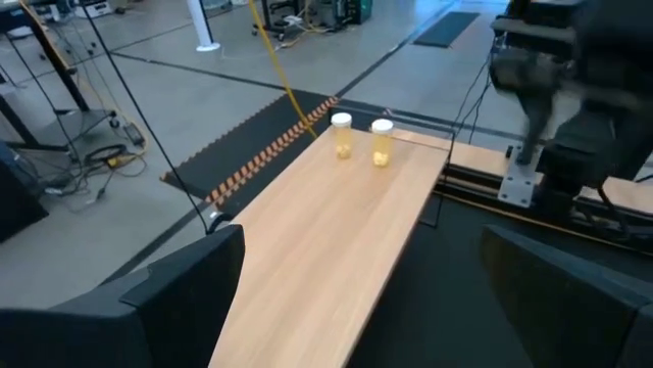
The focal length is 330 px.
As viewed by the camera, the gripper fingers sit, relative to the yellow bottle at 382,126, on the left.
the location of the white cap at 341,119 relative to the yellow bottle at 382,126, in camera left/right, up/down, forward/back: 5 centimeters left, 1 centimeter up and 1 centimeter forward
